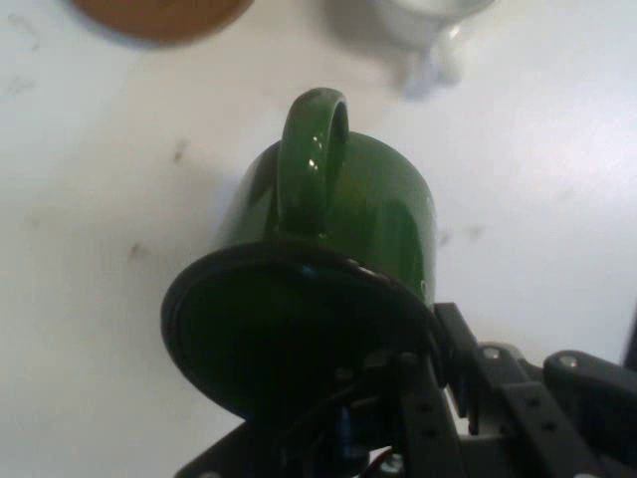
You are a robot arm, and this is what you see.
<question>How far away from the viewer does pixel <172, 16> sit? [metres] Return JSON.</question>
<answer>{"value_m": 0.366}</answer>
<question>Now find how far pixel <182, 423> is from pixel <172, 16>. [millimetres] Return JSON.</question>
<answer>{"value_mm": 260}</answer>
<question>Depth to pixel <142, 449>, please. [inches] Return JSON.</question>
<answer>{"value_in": 16.0}</answer>
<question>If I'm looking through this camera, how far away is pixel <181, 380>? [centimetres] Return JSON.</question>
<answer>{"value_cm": 39.9}</answer>
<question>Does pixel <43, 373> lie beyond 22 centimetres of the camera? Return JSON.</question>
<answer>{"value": true}</answer>
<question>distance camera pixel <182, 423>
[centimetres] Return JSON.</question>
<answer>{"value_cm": 40.2}</answer>
